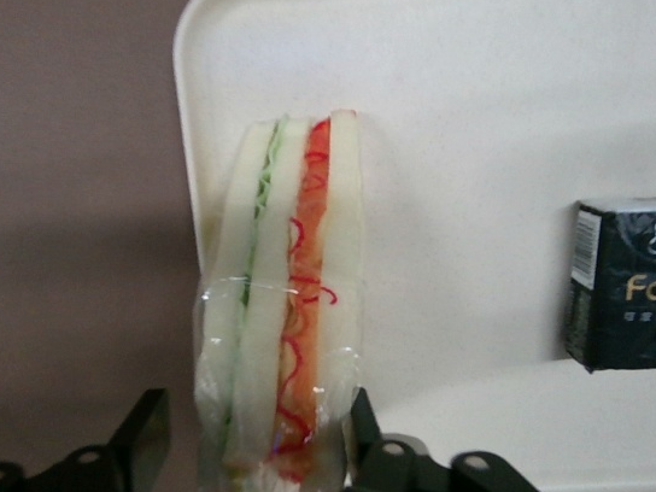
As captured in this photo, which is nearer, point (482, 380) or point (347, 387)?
point (347, 387)

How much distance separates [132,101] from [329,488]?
173mm

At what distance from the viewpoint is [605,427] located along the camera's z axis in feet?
0.80

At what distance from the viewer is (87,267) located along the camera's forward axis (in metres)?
0.22

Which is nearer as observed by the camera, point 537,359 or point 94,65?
point 94,65

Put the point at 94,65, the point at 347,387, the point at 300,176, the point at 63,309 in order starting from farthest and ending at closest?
the point at 63,309
the point at 94,65
the point at 300,176
the point at 347,387

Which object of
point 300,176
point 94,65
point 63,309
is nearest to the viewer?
point 300,176

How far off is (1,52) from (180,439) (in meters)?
0.20

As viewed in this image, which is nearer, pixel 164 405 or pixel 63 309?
pixel 164 405

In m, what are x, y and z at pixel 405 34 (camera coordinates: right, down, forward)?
(0.032, -0.089, 0.197)

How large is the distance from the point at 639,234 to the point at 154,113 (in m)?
0.21

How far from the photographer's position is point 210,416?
0.14 meters

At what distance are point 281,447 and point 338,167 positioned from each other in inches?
3.92

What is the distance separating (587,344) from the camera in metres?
0.21

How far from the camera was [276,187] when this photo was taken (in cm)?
16.9

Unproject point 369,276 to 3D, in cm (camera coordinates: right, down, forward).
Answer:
(2.0, 1.5, 22.2)

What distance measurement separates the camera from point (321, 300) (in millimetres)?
145

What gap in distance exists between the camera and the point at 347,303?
147 millimetres

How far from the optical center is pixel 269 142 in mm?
192

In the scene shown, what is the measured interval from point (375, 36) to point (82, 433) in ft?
0.80

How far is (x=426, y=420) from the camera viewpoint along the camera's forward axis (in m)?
0.24

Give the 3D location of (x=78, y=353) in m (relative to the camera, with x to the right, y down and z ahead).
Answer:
(-0.126, 0.054, 0.231)

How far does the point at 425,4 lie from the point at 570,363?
7.20 inches
